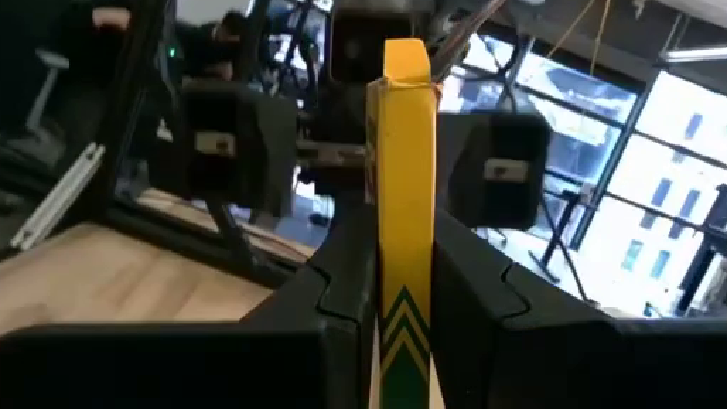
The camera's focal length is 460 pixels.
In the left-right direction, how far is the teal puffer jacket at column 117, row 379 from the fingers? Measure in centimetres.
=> I don't see any teal puffer jacket in this image.
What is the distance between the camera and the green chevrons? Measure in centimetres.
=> 8.4 centimetres
